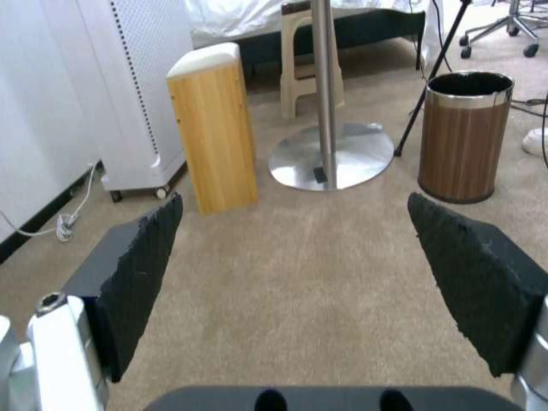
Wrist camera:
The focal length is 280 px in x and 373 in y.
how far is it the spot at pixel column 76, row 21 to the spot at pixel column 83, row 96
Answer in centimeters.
Approx. 21.5cm

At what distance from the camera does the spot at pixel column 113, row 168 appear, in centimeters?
Approx. 122.5cm

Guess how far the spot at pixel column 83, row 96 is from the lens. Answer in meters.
Approx. 1.103m

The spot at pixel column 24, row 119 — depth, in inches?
Approx. 48.2in

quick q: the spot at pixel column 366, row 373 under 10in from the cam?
No

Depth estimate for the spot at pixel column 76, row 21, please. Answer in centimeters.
Approx. 97.8cm

